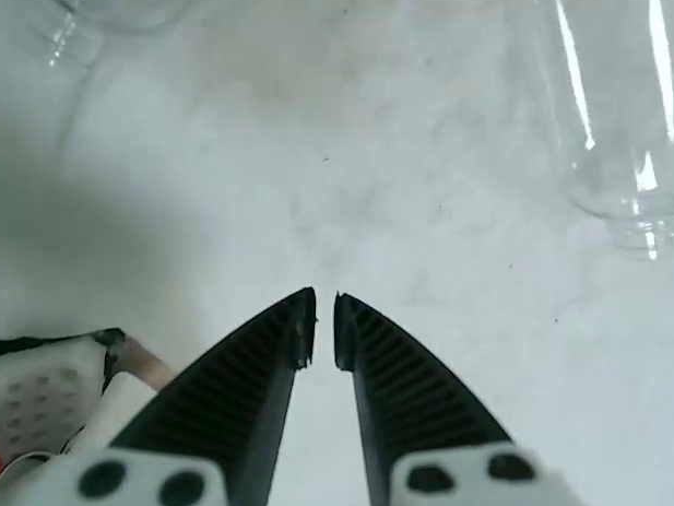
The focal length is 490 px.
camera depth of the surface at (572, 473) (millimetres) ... 220
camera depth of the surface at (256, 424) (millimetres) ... 90
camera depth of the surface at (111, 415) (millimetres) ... 186
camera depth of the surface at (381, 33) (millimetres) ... 153
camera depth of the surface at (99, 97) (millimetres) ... 162
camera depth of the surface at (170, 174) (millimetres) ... 172
